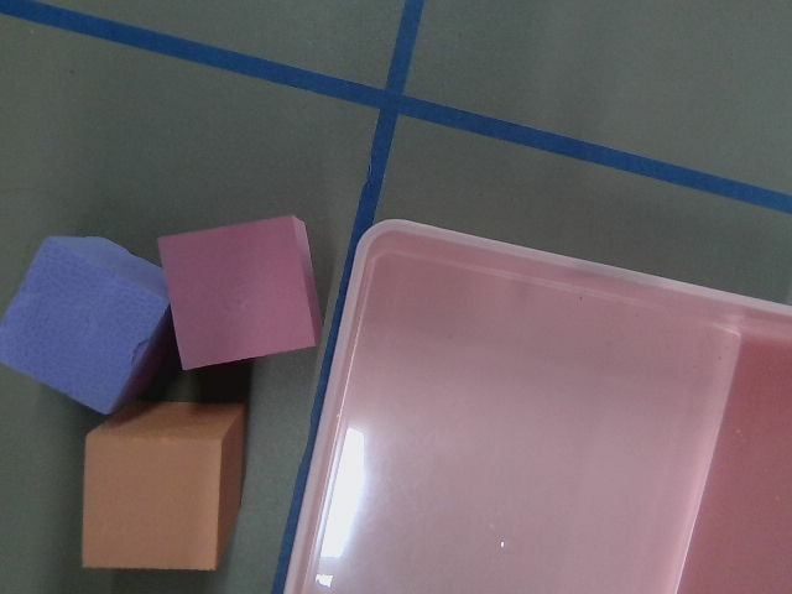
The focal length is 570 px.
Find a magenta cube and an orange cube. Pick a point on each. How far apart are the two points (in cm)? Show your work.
Magenta cube: pixel (240, 279), depth: about 24.3 cm
Orange cube: pixel (163, 463), depth: about 25.1 cm
Offset across the image: about 8.8 cm
Depth offset = 25.1 - 24.3 = 0.8 cm
Total distance = sqrt(offset across the image^2 + depth offset^2) = sqrt(8.8^2 + 0.8^2) = 8.8 cm
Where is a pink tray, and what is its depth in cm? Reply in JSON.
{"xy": [548, 423], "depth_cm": 32.4}
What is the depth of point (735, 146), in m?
0.321
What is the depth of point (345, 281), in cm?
30.8
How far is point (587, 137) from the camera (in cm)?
31.4
